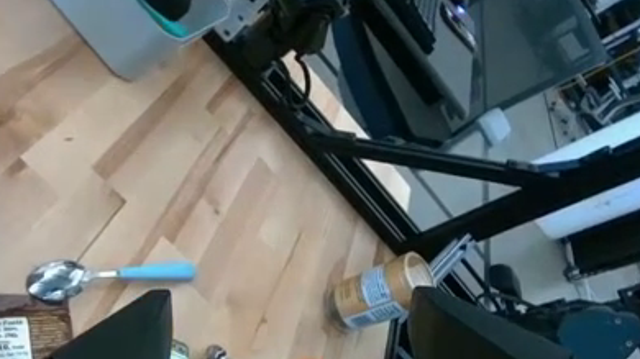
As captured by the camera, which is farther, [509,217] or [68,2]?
[509,217]

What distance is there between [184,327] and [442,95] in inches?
33.65

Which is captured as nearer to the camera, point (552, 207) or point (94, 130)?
point (94, 130)

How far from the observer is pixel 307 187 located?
27.42 inches

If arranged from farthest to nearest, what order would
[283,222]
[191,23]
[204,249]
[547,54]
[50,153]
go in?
[547,54]
[283,222]
[191,23]
[204,249]
[50,153]

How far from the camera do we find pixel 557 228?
14.167 ft

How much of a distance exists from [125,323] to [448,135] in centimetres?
191.7

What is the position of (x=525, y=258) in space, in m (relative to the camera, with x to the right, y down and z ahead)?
(1.388, 0.546, 3.820)

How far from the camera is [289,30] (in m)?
0.647

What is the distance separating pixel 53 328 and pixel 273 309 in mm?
240

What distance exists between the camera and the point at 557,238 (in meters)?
4.378

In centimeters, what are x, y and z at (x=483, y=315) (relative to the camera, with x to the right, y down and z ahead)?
(2.7, 2.3, 9.4)

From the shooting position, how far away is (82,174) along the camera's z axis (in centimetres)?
42.9

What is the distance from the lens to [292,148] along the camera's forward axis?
710 millimetres

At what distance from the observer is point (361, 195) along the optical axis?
756mm

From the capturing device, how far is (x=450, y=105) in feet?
3.815

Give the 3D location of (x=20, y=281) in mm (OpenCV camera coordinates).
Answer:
(-211, 71, 346)

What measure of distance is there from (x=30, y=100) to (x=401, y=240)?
1.758 feet

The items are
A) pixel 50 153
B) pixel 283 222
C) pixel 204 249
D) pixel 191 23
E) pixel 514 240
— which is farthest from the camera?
pixel 514 240

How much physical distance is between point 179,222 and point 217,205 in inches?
2.39

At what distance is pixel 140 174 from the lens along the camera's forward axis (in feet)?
1.573

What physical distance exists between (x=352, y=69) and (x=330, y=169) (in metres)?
1.258

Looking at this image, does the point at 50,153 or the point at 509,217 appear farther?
the point at 509,217
